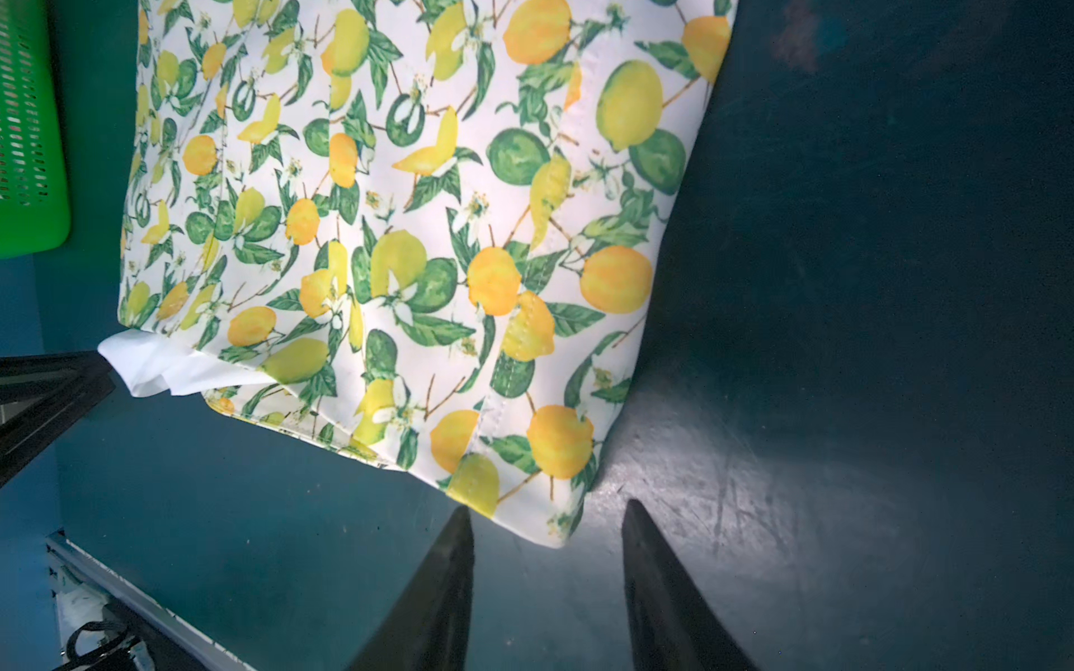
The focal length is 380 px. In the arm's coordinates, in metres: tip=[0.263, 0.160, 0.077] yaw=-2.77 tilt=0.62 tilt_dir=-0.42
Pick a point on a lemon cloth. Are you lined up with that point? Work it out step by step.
Lemon cloth: at (408, 171)
Going straight down, the gripper lands at: (592, 455)
Offset right in the image ≈ -0.081 m
Offset up in the image ≈ 0.104 m
Image right, in the arm's axes = (cos(yaw), sin(yaw)) = (cos(-2.77), sin(-2.77)) = (-0.932, -0.363)
Image up, in the arm's axes = (-sin(yaw), cos(yaw)) = (0.363, -0.932)
Move = offset right * image right + offset up * image up = -0.081 * (-0.932, -0.363) + 0.104 * (0.363, -0.932) = (0.113, -0.068) m
Target = tip + move = (0.263, 0.160) + (0.113, -0.068) = (0.376, 0.092) m
Length of the move = sqrt(0.113^2 + (-0.068)^2) = 0.132 m
Lined up (within 0.02 m)? 0.132 >= 0.02, so no
